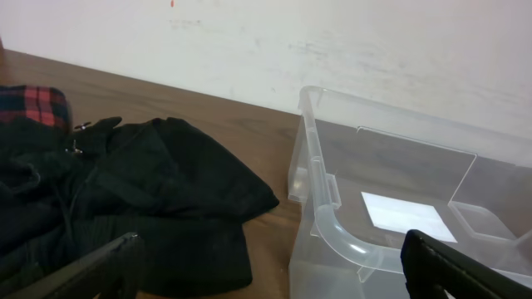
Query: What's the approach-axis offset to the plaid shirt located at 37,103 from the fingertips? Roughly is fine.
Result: 26 centimeters
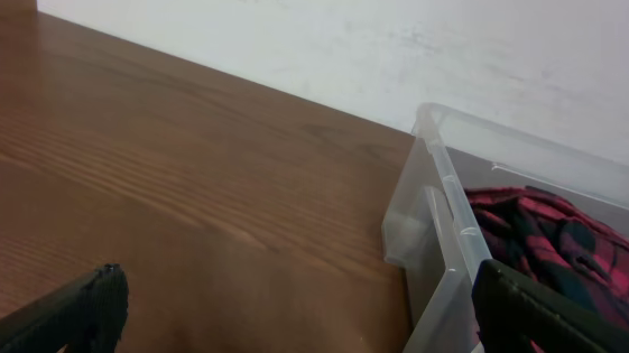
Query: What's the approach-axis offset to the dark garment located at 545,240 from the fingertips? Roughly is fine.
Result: 14 centimeters
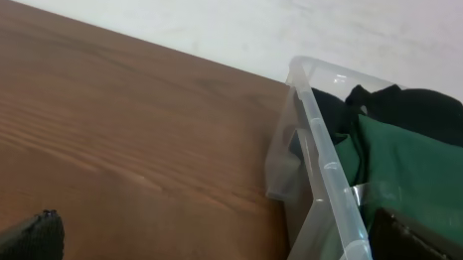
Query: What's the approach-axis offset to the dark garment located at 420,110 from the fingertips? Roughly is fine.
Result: 21 centimeters
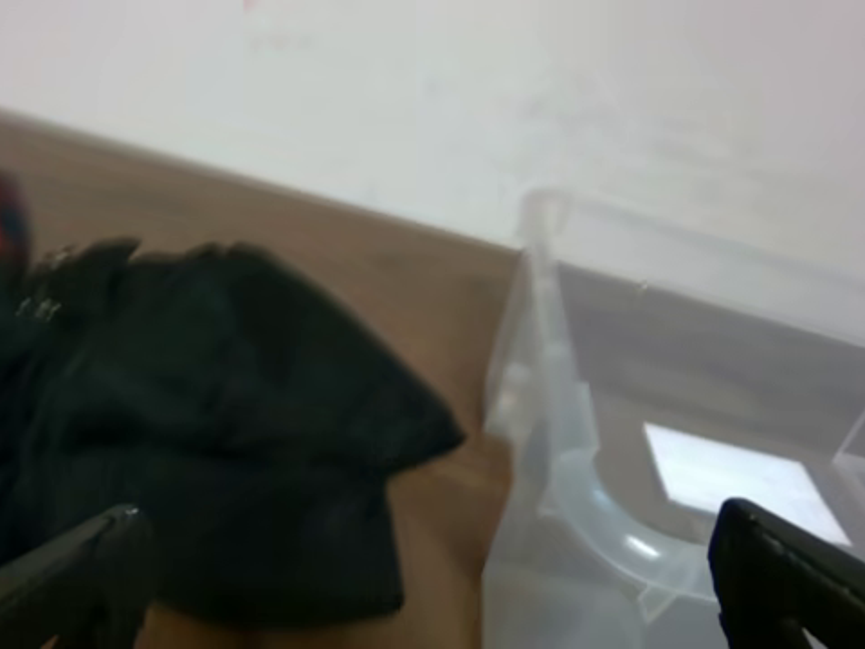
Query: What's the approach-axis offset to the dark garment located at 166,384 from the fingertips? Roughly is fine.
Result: 13 centimeters
